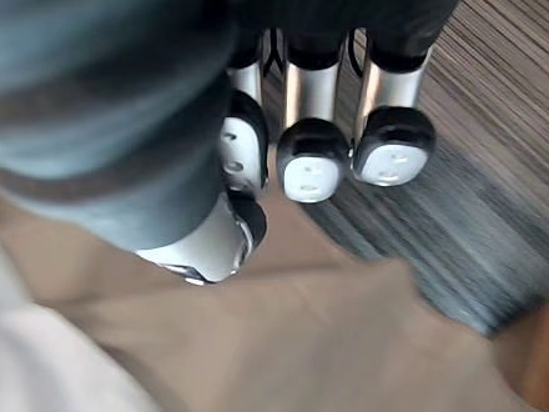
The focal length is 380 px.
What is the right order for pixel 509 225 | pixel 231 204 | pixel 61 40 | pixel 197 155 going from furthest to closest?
pixel 509 225, pixel 231 204, pixel 197 155, pixel 61 40

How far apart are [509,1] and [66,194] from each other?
58.3 cm

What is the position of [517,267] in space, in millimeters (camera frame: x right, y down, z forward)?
(354, 90, 537)

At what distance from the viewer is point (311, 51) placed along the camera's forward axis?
112 millimetres

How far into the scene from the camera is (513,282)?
1.788 ft

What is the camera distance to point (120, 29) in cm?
4.8

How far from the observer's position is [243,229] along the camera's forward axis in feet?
0.367

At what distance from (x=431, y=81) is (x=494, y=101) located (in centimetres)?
9.0

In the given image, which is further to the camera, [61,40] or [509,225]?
[509,225]

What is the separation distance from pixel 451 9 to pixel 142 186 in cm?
6.9

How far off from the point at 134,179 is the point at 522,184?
0.576m

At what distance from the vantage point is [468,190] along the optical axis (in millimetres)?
555

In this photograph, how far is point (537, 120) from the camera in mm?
487

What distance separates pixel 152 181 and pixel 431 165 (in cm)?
58.1

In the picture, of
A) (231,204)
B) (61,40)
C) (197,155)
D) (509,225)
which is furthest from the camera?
(509,225)

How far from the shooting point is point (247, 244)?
114 millimetres

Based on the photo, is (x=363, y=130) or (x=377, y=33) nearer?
(x=377, y=33)

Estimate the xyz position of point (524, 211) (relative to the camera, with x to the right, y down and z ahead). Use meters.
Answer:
(0.346, 0.008, 0.516)

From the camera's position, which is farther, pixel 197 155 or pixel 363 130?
pixel 363 130

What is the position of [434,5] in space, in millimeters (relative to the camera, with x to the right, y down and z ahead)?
(30, -37, 73)

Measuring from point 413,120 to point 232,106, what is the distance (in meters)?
0.050

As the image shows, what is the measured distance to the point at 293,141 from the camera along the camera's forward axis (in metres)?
0.112

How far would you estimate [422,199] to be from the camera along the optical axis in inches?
23.63
